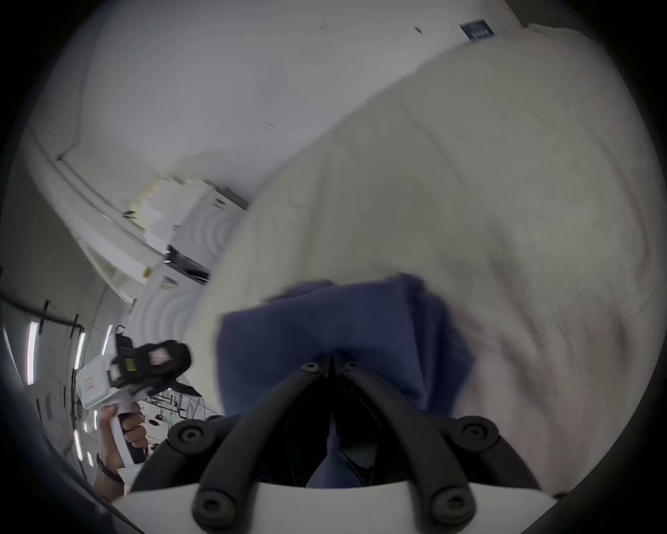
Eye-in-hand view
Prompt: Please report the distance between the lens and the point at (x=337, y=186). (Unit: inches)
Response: Somewhere near 12.3 in.

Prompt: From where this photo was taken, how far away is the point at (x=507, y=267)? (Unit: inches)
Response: About 3.6 in.

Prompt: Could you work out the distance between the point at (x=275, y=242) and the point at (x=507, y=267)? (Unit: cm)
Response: It comes to 37.8 cm.

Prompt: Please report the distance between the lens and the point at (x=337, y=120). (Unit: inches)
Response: Roughly 34.9 in.

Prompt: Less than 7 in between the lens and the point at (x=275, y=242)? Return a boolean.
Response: False

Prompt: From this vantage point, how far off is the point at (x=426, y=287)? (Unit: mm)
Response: Maybe 126 mm.

